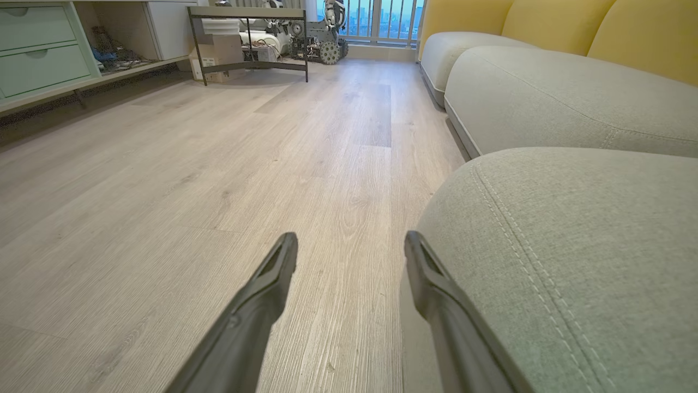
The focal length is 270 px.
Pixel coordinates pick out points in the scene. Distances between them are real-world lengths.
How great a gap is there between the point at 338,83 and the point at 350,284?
1905 mm

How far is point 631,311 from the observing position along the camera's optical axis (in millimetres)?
129

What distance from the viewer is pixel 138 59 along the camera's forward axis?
1.658 meters

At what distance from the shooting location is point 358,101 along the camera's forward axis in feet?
5.654

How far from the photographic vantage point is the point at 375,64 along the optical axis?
114.99 inches

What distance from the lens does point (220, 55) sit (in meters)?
1.924

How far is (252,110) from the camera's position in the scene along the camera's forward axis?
149.0 cm

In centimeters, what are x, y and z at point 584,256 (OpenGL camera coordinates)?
(14.3, -3.6, -16.2)

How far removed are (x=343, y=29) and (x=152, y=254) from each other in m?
3.553

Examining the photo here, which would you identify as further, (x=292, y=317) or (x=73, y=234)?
(x=73, y=234)

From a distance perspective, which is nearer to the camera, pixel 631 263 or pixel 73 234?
pixel 631 263

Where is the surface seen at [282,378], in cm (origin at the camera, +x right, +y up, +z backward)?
(-10.2, -27.9, -42.0)

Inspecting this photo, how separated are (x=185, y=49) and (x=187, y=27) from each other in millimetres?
152

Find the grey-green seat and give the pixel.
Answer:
(572, 262)

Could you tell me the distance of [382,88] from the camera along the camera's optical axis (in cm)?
202.2

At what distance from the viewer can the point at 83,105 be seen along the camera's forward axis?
1466mm

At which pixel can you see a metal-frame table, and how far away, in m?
(248, 37), 2.275 m

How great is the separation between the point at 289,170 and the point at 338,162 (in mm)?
185

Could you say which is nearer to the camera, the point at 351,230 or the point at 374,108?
the point at 351,230
